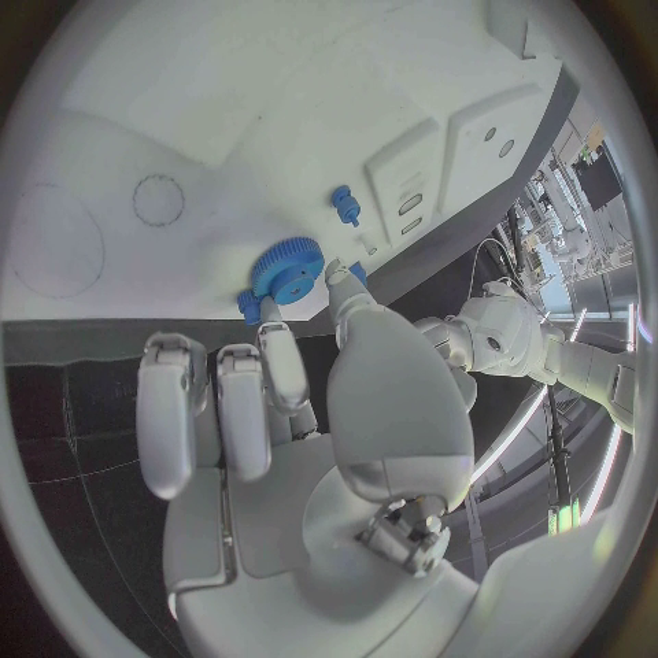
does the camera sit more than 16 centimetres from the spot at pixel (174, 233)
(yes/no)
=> no
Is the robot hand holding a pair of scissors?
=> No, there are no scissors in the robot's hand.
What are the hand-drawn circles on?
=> The white tabletop.
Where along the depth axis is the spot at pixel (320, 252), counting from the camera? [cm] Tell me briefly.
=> 14.1 centimetres, roughly.
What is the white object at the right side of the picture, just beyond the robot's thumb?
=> It is a white robot arm.
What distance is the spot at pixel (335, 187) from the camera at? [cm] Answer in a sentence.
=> The camera is 10.1 centimetres from the spot at pixel (335, 187).
